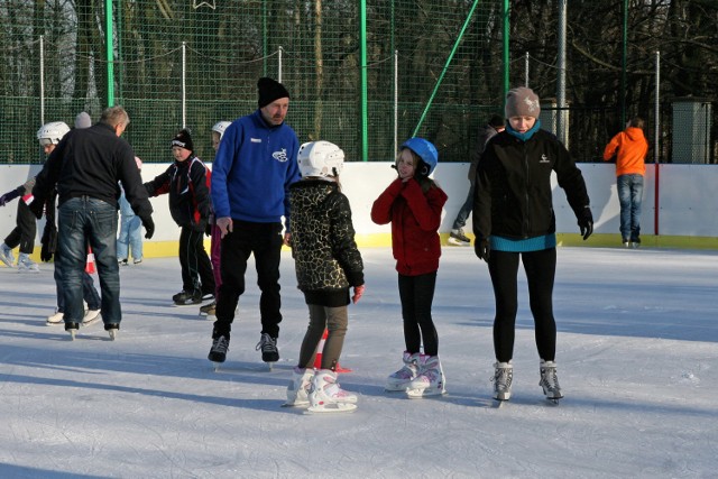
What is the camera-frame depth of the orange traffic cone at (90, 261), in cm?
1349.0
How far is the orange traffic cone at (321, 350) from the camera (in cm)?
957.5
